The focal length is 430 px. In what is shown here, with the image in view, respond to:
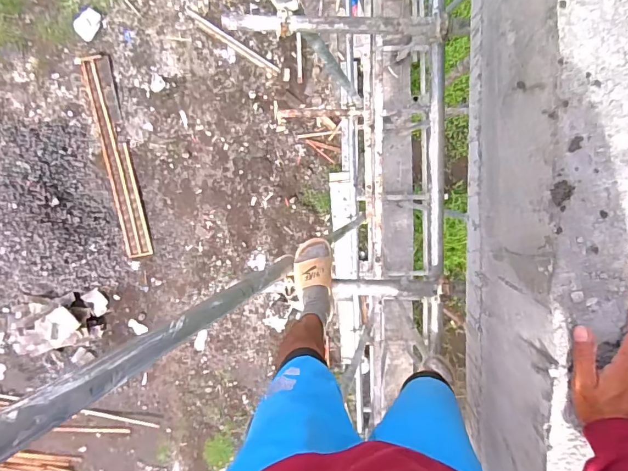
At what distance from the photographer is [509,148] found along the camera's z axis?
61.0 centimetres

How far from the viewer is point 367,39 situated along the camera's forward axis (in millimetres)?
2419

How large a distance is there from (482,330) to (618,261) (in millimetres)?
328

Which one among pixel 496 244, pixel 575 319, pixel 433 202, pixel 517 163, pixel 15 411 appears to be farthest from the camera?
pixel 433 202

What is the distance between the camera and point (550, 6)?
0.48m

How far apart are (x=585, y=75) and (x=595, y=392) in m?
0.36

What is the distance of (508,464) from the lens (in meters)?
0.66

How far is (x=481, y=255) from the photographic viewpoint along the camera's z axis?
2.523 feet

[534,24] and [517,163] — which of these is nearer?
[534,24]

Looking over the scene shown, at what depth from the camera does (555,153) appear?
0.49 metres

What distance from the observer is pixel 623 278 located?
48.9 centimetres

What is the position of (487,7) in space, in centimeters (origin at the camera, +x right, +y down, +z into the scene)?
(28.7, -37.7, 68.8)

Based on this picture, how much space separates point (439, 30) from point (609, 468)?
1067 millimetres

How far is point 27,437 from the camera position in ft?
1.49

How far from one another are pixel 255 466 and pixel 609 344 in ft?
1.56

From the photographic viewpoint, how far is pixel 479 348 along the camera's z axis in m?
0.82

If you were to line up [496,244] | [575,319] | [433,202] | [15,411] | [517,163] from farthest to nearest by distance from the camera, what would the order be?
[433,202] > [496,244] > [517,163] > [575,319] > [15,411]

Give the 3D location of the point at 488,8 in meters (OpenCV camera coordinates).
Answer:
(0.287, -0.374, 0.683)

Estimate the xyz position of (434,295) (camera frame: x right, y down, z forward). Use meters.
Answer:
(0.362, 0.178, 1.283)

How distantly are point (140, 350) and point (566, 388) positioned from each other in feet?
1.83

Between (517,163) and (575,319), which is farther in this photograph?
(517,163)

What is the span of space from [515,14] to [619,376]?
480 millimetres
